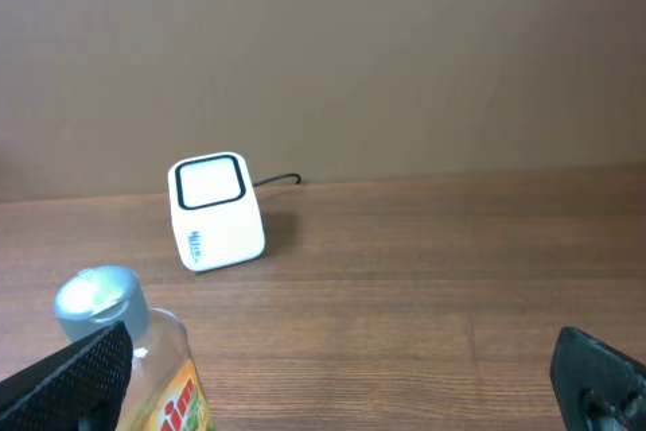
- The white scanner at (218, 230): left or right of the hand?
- Confirmed: left.
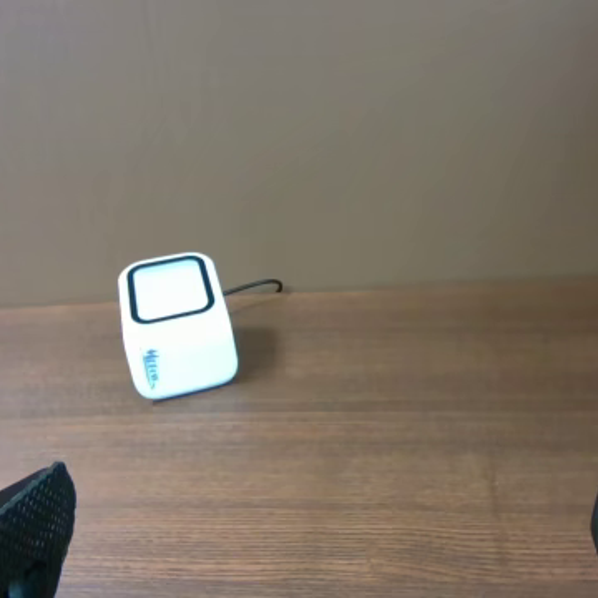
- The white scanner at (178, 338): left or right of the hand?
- Confirmed: left.
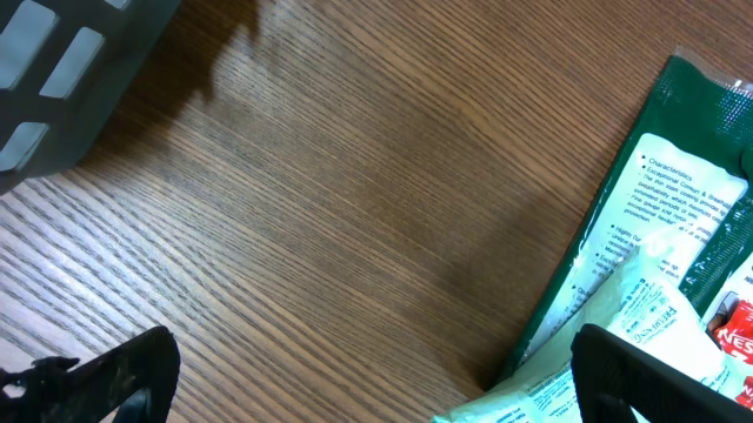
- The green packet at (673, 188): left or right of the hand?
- Confirmed: right.
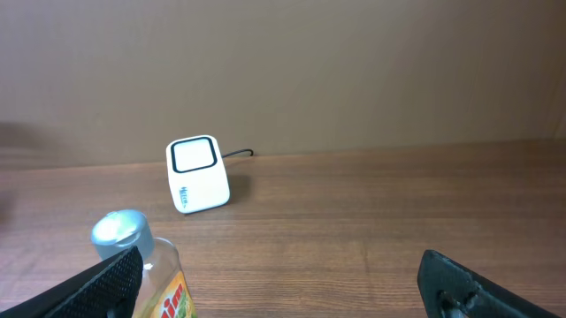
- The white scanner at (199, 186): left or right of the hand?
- Confirmed: left.
